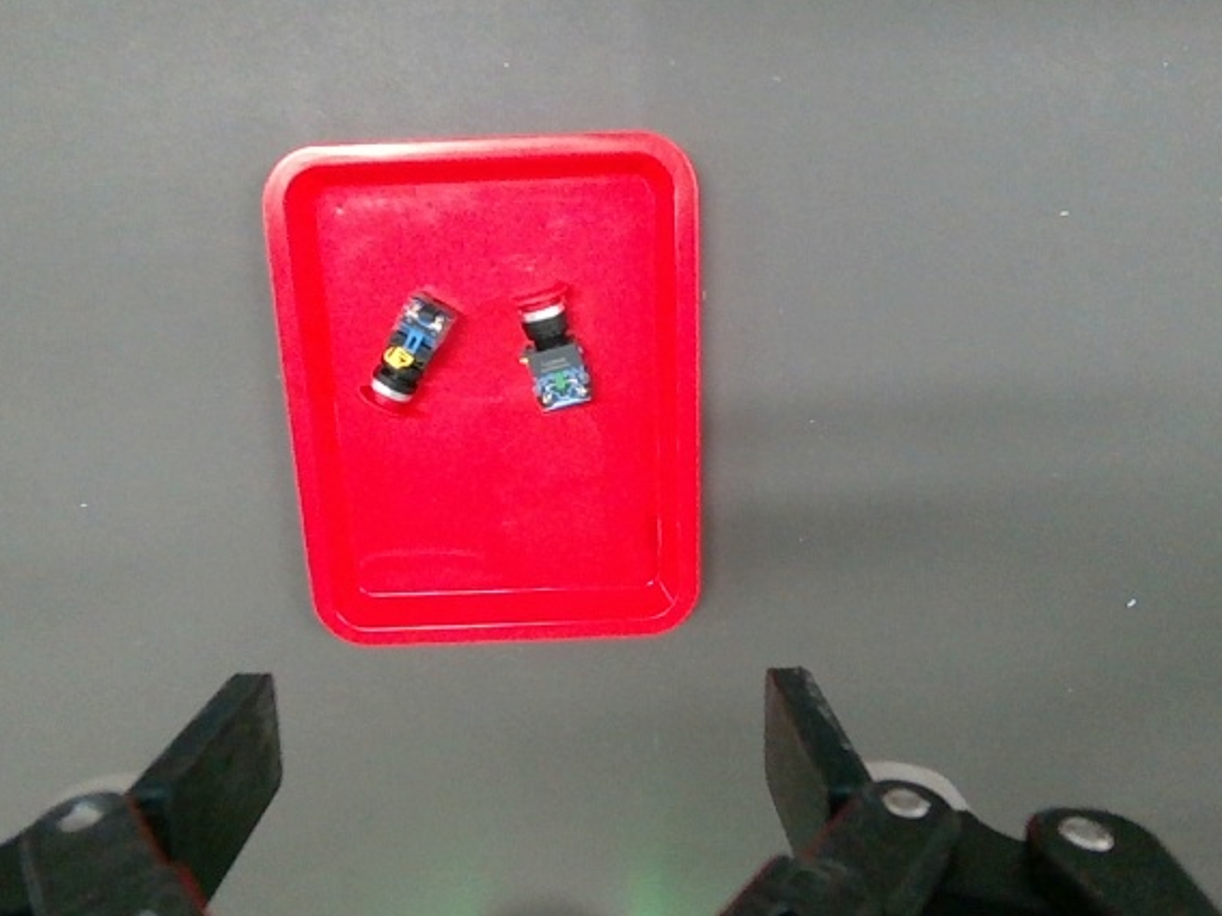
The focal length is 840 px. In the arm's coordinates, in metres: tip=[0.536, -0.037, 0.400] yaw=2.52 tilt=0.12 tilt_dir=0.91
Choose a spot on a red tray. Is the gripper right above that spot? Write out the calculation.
Red tray: pixel (473, 514)
Where the gripper would land: (564, 386)
Offset right in the image ~ -0.066 m
Offset up in the image ~ -0.095 m
Image right, in the arm's axes = (cos(yaw), sin(yaw)) = (cos(2.52), sin(2.52)) = (-0.813, 0.582)
Image up, in the arm's axes = (-sin(yaw), cos(yaw)) = (-0.582, -0.813)
Move = offset right * image right + offset up * image up = -0.066 * (-0.813, 0.582) + (-0.095) * (-0.582, -0.813) = (0.109, 0.039) m
Goal = tip + move = (0.536, -0.037) + (0.109, 0.039) = (0.645, 0.002) m
Length of the move = sqrt(0.109**2 + 0.039**2) = 0.116 m
Lined up (within 0.02 m)? 0.116 >= 0.02, so no
